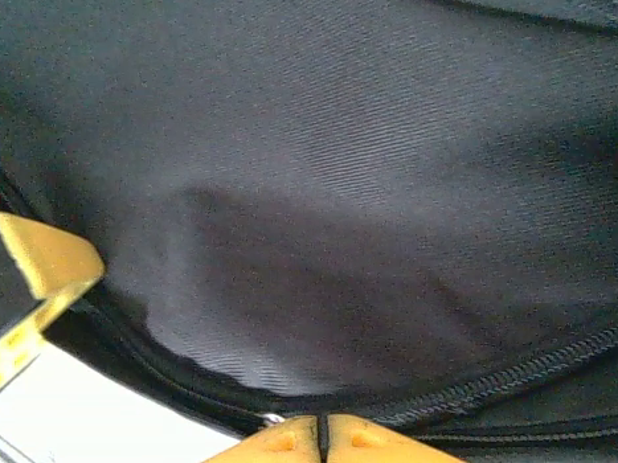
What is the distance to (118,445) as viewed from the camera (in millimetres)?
356

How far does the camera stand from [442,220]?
149mm

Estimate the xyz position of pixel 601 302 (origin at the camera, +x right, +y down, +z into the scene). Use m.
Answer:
(0.074, 0.018, 0.129)

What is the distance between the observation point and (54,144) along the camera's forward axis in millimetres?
223

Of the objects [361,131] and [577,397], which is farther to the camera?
[361,131]

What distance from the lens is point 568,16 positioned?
0.429ft

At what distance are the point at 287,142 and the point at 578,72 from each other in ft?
0.292

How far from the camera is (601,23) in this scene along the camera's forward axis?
12.7 cm

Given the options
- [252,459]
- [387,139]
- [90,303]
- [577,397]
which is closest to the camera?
[252,459]

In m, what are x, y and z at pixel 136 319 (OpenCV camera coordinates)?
(-0.064, 0.033, 0.191)

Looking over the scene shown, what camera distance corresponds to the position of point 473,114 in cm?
14.1

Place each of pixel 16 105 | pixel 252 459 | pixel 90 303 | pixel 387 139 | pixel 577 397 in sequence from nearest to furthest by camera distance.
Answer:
1. pixel 252 459
2. pixel 577 397
3. pixel 387 139
4. pixel 90 303
5. pixel 16 105

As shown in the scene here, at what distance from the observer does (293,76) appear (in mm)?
175

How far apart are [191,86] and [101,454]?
295mm

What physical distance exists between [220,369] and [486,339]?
0.280 feet

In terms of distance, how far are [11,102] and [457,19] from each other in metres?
0.196

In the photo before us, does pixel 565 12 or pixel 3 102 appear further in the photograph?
pixel 3 102

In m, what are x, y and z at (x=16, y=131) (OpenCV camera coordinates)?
(-0.131, -0.045, 0.233)

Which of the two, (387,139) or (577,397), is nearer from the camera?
(577,397)

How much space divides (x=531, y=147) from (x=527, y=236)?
0.92 inches

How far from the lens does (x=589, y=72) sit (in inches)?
5.04

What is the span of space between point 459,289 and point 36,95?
0.196m

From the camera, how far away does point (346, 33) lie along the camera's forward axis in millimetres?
163
